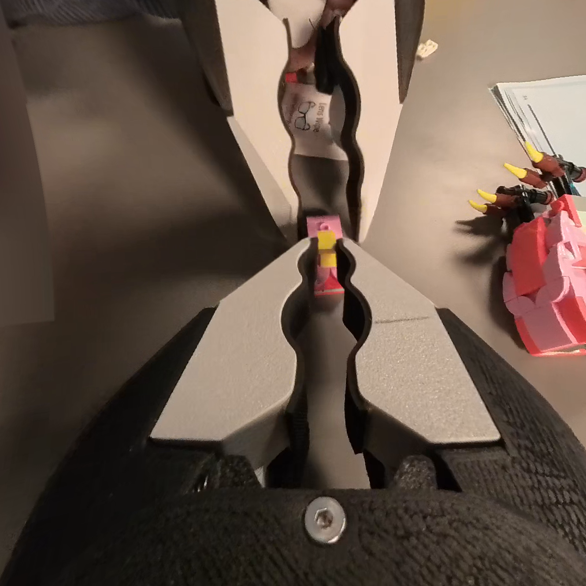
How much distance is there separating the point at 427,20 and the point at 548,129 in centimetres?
12.4

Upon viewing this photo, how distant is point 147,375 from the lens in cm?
8.2

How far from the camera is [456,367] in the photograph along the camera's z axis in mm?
76

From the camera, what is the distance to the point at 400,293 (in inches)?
3.91

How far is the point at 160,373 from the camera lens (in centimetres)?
8.2

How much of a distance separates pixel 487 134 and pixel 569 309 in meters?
0.128

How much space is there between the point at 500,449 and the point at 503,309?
0.389ft

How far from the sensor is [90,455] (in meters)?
0.068

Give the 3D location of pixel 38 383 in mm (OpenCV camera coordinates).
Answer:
(-102, 36, 160)

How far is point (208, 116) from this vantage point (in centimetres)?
21.3

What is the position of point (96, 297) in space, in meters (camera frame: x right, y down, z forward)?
(-0.088, 0.001, 0.173)

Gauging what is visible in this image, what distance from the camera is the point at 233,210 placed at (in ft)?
0.614

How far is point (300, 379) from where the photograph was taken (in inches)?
3.06

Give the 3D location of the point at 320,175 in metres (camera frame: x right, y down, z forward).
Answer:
(0.017, -0.067, 0.193)

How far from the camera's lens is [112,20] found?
0.247m
